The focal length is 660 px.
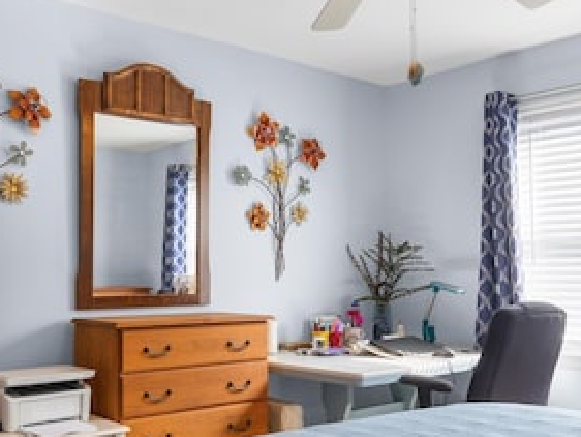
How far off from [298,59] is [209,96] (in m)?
0.66

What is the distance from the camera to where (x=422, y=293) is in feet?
13.5

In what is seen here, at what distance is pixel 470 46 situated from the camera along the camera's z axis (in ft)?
12.3

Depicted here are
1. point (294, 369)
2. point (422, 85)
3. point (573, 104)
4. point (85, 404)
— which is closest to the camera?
point (85, 404)

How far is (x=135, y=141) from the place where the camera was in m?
3.15

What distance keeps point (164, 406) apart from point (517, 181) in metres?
2.31

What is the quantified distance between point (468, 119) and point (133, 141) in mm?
1981

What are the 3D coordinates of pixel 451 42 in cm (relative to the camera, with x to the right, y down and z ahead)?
(84, -91, 367)

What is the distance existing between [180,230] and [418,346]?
57.6 inches

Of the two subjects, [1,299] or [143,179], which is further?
[143,179]

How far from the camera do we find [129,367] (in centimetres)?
259

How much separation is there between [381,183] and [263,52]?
118 centimetres

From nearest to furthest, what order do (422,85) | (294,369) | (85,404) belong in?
(85,404) < (294,369) < (422,85)

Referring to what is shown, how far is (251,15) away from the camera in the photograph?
127 inches

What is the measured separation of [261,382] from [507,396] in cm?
107

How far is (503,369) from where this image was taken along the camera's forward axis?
2.68 meters

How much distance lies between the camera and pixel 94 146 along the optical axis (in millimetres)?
2992

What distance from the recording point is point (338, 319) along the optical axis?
12.6ft

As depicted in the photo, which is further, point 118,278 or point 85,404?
point 118,278

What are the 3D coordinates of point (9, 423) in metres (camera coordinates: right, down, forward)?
(-1.05, 0.76, 2.33)

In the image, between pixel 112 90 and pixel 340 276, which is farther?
pixel 340 276

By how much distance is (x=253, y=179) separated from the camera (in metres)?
3.65

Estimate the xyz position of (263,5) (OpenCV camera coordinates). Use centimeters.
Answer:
(-13, -94, 310)
